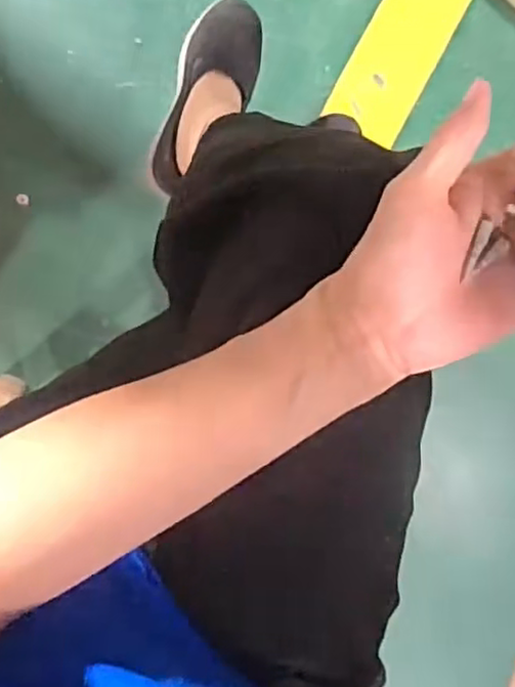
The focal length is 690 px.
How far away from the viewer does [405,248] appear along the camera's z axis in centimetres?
28.2

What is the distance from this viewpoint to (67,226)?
2.835 ft

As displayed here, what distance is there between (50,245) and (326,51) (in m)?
0.436

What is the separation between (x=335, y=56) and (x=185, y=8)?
0.204 meters

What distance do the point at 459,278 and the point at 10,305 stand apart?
0.686 m

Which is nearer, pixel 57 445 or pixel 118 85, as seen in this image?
pixel 57 445

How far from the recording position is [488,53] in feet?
2.914

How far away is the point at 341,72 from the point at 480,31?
0.663ft

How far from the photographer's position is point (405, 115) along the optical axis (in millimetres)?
886

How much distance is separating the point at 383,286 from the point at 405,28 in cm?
72.5

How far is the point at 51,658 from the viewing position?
0.333 metres

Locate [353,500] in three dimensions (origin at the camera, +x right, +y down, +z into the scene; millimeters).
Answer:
(53, 85, 398)

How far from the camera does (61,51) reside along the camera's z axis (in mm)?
821

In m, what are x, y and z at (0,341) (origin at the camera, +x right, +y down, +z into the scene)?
(-0.319, -0.006, 0.851)

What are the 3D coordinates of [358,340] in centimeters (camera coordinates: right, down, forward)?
(4.3, -0.3, 29.5)

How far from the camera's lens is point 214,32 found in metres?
0.696

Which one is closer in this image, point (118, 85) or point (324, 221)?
point (324, 221)

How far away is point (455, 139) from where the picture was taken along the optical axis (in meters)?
0.277

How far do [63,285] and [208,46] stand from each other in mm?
354

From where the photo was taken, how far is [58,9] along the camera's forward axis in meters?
0.814
